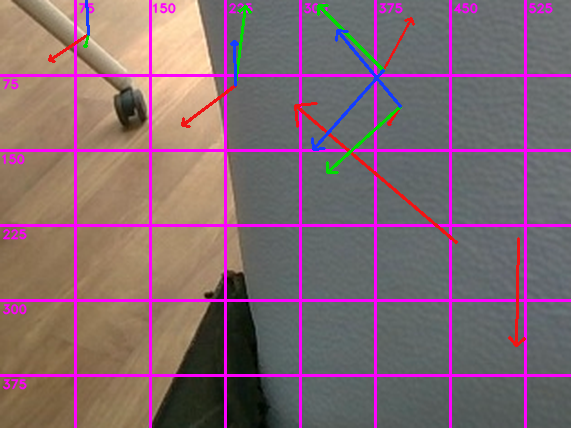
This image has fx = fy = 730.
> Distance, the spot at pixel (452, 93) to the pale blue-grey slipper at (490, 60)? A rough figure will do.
4 mm
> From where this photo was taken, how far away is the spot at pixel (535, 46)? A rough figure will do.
65 mm
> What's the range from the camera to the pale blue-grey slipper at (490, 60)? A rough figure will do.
66 mm
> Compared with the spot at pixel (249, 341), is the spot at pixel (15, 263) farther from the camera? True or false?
True
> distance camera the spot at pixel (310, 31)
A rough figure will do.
75 mm
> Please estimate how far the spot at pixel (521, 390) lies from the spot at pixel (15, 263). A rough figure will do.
946 mm
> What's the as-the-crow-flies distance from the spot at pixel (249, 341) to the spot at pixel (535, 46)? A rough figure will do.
42 mm
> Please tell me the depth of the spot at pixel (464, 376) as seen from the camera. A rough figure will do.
69 mm
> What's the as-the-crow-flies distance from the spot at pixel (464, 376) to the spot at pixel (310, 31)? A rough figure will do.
37 mm
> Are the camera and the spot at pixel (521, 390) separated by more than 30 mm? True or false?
True
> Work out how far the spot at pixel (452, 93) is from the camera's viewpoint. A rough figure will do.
68 mm
